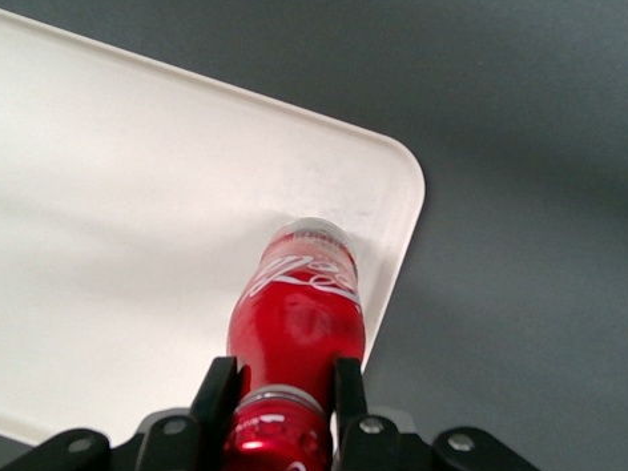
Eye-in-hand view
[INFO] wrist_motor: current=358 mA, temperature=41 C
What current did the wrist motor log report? The log reported a wrist motor current of 358 mA.
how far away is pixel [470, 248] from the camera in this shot 34.1 centimetres
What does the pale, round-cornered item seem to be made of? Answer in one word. Plastic
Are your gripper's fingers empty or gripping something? Gripping something
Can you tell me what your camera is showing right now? A black gripper is holding a red Coca-Cola bottle over a cream-white tray on a dark grey surface.
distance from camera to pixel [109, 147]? 33.4 centimetres
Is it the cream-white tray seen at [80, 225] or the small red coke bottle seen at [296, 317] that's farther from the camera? The cream-white tray
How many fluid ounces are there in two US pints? 32 fluid ounces
